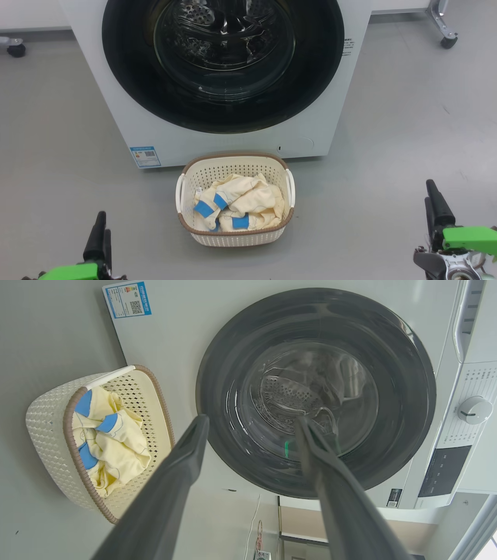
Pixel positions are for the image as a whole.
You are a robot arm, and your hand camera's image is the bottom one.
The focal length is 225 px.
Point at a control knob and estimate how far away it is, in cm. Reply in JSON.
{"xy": [474, 409], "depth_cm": 44.0}
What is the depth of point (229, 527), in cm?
155.5
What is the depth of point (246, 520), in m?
2.025
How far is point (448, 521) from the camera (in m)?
3.359
